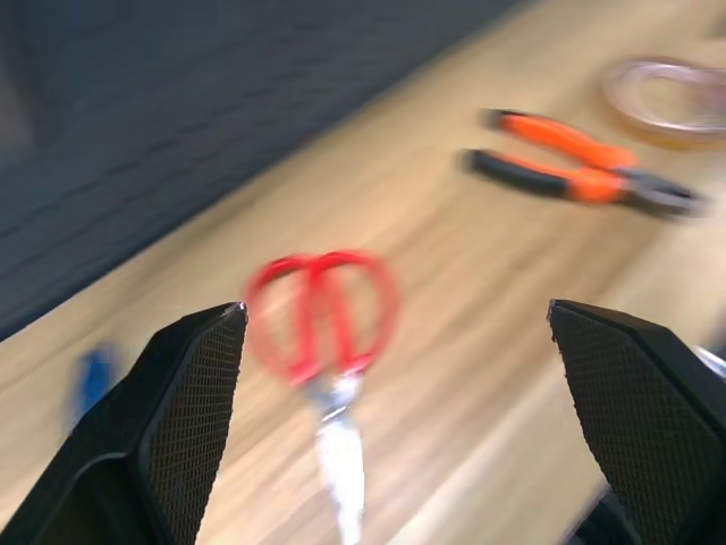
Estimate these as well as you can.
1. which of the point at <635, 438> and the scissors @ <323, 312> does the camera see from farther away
the scissors @ <323, 312>
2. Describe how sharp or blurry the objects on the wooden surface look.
The objects on the wooden surface look blurry.
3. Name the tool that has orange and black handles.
It is a pair of pliers.
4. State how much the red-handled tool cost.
Can't tell from the photo.
